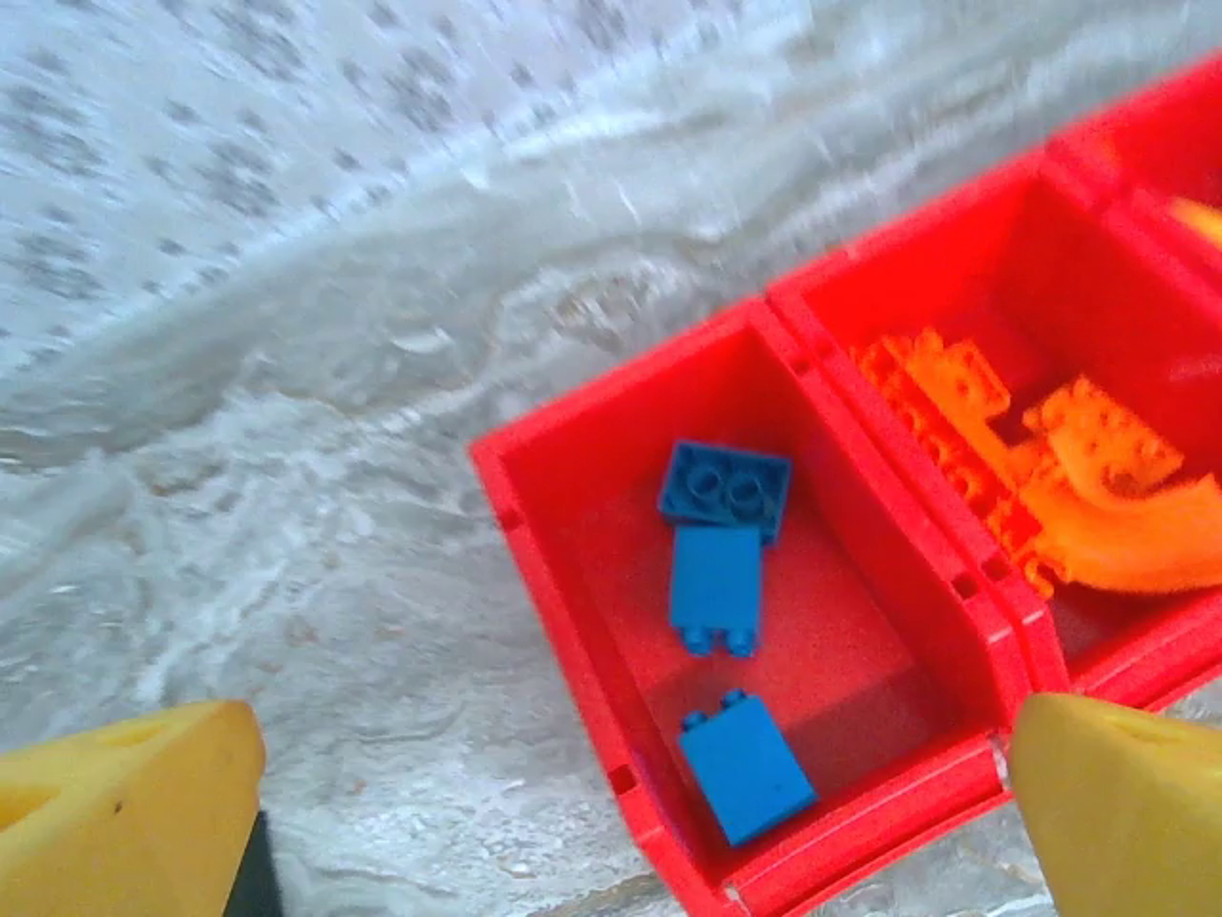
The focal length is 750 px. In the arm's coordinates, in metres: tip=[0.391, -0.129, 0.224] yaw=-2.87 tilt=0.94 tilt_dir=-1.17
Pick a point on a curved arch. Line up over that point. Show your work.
Curved arch: at (1127, 545)
Spot straight below the gripper: (729, 811)
Gap right in the picture: about 0.144 m
Gap up in the picture: about 0.082 m
Picture right, in the arm's axes = (cos(yaw), sin(yaw)) = (cos(-2.87), sin(-2.87)) = (-0.963, -0.268)
Picture up, in the arm's axes = (-sin(yaw), cos(yaw)) = (0.268, -0.963)
Move = gap right * picture right + gap up * picture up = 0.144 * (-0.963, -0.268) + 0.082 * (0.268, -0.963) = (-0.117, -0.118) m
New position = tip + move = (0.391, -0.129) + (-0.117, -0.118) = (0.274, -0.247) m
Length of the move = sqrt((-0.117)^2 + (-0.118)^2) = 0.166 m
Lined up before moving (within 0.02 m)? 0.166 >= 0.02, so no
